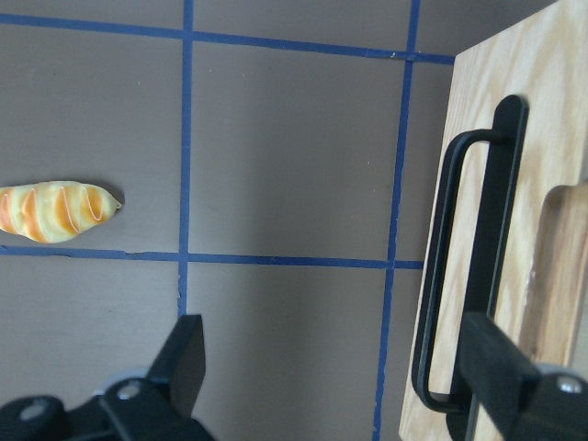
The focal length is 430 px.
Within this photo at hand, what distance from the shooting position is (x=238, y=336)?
505 millimetres

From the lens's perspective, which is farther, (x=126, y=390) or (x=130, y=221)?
(x=130, y=221)

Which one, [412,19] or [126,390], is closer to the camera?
[126,390]

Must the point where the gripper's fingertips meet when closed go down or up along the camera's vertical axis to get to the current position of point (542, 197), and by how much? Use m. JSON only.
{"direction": "up", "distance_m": 0.052}

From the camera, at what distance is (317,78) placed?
0.473 meters

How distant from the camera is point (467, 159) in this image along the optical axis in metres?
0.354

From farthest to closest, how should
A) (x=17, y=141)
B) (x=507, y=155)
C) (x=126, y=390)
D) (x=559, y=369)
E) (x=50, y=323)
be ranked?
(x=50, y=323) → (x=17, y=141) → (x=507, y=155) → (x=559, y=369) → (x=126, y=390)

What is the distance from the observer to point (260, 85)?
46.8 cm

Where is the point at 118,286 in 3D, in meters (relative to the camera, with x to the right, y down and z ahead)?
(-0.206, 0.076, 0.482)

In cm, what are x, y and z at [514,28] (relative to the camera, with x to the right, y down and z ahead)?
(15.1, -13.5, 30.4)

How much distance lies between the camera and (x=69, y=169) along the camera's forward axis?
0.460m

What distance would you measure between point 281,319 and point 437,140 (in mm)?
277

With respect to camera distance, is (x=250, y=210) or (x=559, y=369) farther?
(x=250, y=210)

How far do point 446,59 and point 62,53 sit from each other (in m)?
0.412

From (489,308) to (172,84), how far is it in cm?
37.5

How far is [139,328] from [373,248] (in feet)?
0.936

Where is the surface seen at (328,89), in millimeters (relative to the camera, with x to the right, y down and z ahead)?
(30, -143, 476)

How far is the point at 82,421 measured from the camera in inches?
3.79

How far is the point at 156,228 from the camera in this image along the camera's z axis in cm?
47.8

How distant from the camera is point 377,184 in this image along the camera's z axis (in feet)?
1.627

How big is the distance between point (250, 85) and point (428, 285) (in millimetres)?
294

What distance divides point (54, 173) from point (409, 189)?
39.2 cm

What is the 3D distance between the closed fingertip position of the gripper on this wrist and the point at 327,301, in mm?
356

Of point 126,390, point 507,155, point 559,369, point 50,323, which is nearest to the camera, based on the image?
point 126,390

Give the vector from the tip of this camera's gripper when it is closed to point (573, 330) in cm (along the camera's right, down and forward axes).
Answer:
(14.1, 2.4, 8.2)

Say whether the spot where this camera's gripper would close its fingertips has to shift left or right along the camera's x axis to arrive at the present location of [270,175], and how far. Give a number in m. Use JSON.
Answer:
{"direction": "left", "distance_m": 0.046}

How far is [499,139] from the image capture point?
0.940 ft
